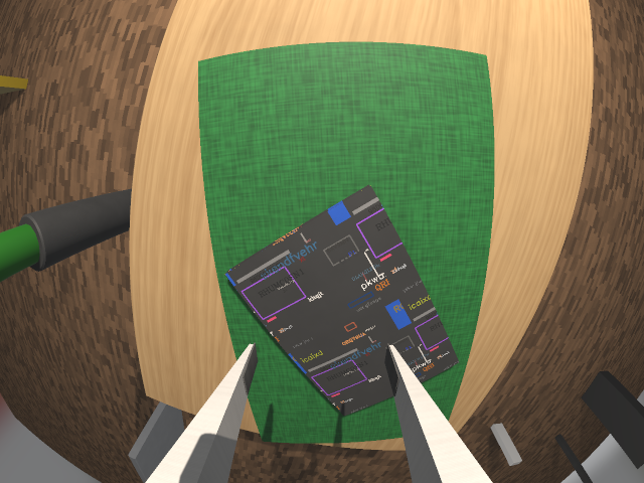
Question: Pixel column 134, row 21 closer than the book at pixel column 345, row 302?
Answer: no

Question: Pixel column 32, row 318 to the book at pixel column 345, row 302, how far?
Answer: 2361 mm

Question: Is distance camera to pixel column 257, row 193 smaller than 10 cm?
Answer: no

